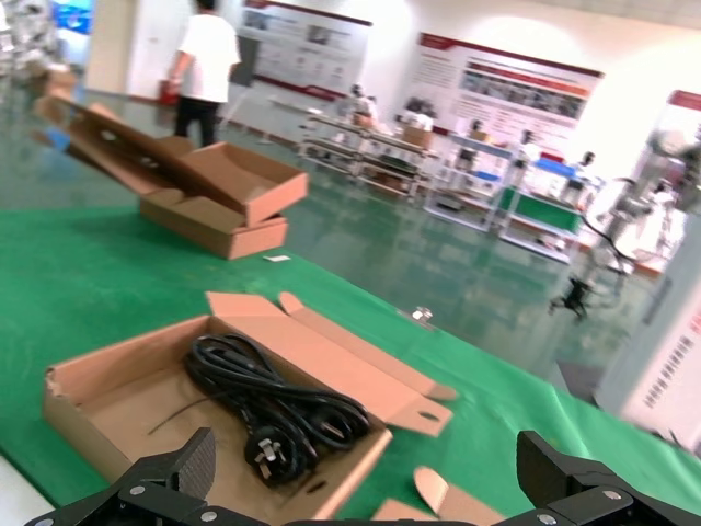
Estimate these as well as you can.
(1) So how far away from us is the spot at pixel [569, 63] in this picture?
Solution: about 16.3 ft
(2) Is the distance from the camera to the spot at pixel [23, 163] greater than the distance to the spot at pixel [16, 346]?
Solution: yes
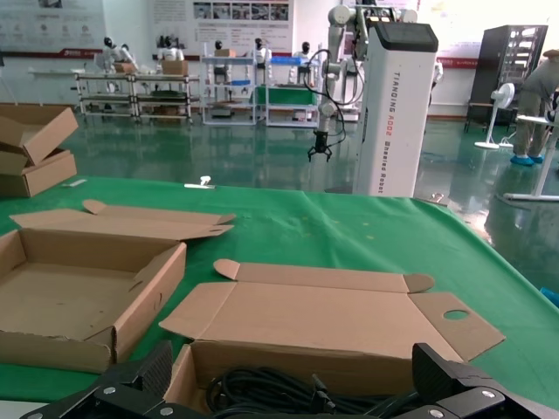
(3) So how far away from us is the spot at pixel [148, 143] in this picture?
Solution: about 13.9 ft
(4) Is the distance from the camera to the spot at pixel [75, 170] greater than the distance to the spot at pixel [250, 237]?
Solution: yes
